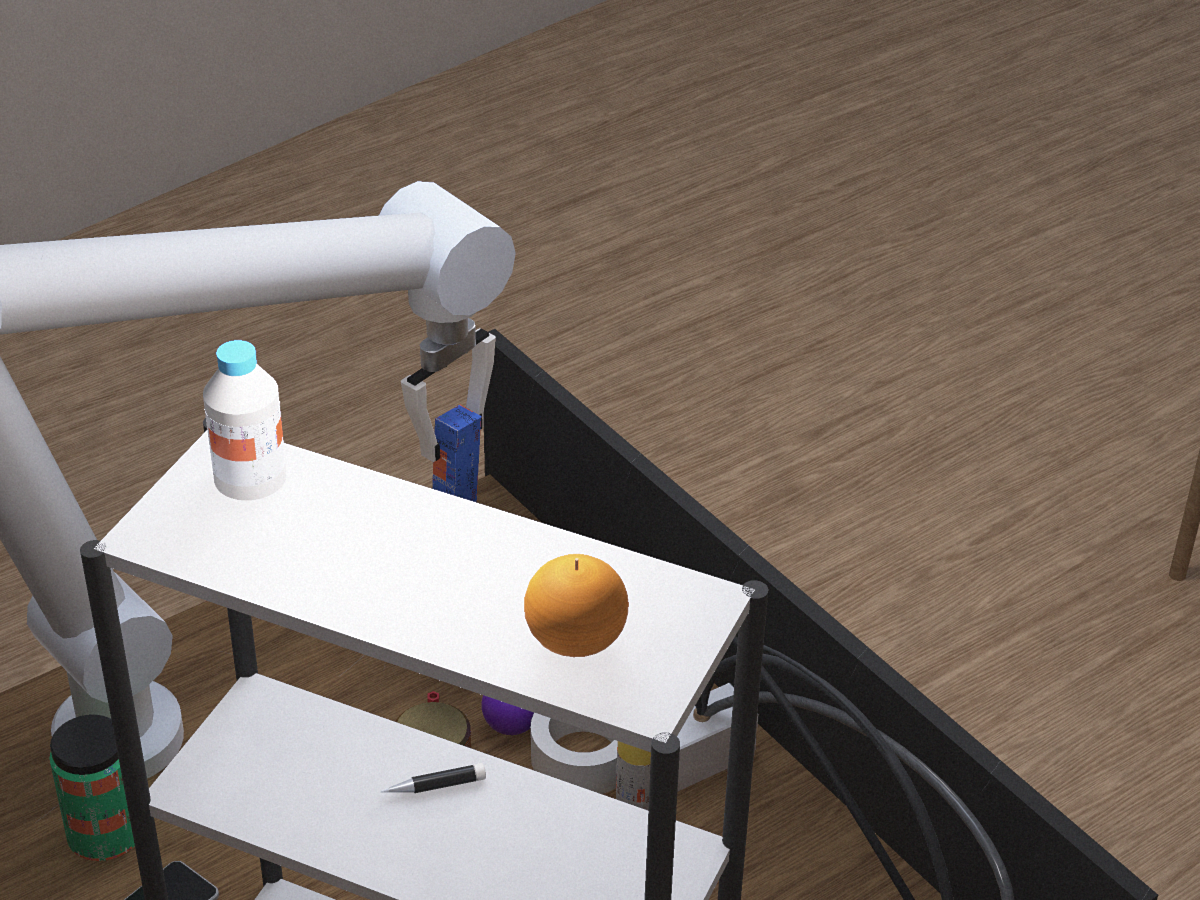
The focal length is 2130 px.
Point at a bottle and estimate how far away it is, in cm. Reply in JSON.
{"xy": [244, 425], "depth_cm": 168.1}
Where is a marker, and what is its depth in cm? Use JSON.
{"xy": [440, 779], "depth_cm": 187.6}
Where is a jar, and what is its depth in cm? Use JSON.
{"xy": [91, 788], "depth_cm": 213.6}
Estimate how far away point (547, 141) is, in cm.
461.8
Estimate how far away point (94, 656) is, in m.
2.166
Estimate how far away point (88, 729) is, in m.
2.157
